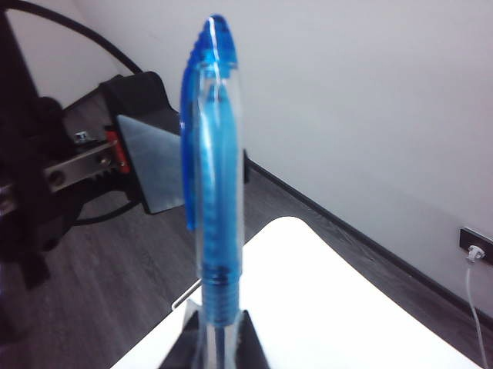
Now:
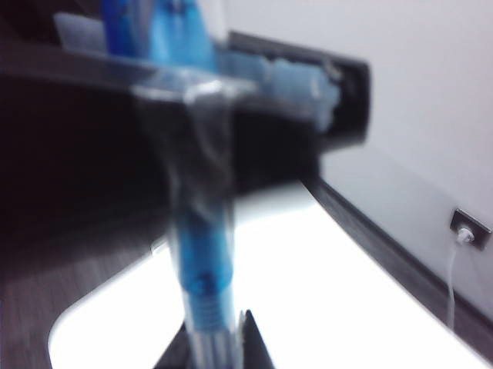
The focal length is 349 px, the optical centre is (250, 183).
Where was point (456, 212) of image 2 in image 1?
[462, 231]
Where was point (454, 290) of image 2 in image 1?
[477, 309]
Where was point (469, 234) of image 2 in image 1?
[479, 251]
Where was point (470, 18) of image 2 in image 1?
[435, 53]
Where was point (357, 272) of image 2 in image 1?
[367, 304]
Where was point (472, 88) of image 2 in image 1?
[450, 114]
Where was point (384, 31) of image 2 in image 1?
[361, 73]
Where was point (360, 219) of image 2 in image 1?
[372, 248]
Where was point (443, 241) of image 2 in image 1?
[455, 260]
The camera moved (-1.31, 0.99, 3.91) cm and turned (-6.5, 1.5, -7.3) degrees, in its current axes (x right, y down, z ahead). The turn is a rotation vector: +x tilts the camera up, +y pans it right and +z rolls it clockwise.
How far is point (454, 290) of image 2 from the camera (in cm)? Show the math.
In image 1: (477, 309)
Lens distortion: small
With the camera's turn undone = (477, 309) rotated by (6.5, -1.5, 7.3) degrees = (442, 290)
Parallax in x = 442 - 454 = -12 px
Pixels from centre = 442 - 250 = 192 px
Depth = (focal length * move right - pixels from centre * move ahead) / parallax = (349 * (-1.31) - 192 * 3.91) / (-12) = (-457.19 - 750.72) / (-12) = -1207.91 / (-12) = 100.7 cm
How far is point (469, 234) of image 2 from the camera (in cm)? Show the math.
In image 1: (479, 251)
Lens distortion: small
With the camera's turn undone = (479, 251) rotated by (6.5, -1.5, 7.3) degrees = (454, 237)
Parallax in x = 454 - 469 = -15 px
Pixels from centre = 454 - 250 = 204 px
Depth = (focal length * move right - pixels from centre * move ahead) / parallax = (349 * (-1.31) - 204 * 3.91) / (-15) = (-457.19 - 797.64) / (-15) = -1254.83 / (-15) = 83.7 cm
